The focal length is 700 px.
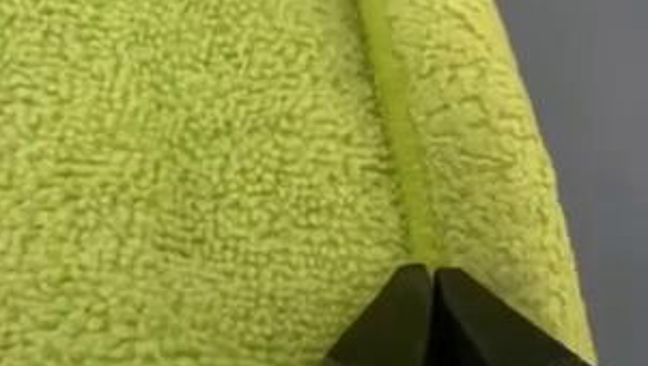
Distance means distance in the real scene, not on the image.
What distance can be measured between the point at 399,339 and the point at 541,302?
1.37 inches

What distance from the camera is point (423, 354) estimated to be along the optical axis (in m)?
0.076

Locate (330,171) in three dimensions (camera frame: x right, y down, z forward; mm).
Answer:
(1, -2, 115)

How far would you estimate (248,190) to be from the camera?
110mm

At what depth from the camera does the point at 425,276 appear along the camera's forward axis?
0.102 meters

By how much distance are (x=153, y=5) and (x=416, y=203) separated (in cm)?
5.5

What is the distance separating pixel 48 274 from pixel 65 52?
3.5 cm

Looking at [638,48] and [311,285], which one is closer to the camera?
[311,285]

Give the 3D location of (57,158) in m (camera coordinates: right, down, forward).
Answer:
(-0.038, -0.004, 0.102)

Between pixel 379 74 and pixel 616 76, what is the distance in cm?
7.1

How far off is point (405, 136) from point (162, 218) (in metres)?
0.042

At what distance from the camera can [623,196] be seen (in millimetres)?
148

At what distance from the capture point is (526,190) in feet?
0.364

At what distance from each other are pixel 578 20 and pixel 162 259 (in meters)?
0.116

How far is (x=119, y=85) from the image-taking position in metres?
0.110

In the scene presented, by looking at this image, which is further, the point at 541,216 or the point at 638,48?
the point at 638,48

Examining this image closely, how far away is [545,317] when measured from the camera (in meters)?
0.103

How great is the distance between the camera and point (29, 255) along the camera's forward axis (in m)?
0.096

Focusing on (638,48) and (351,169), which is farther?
(638,48)

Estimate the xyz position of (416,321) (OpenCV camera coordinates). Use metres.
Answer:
(0.011, 0.017, 0.085)

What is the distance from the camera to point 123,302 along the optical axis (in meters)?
0.098
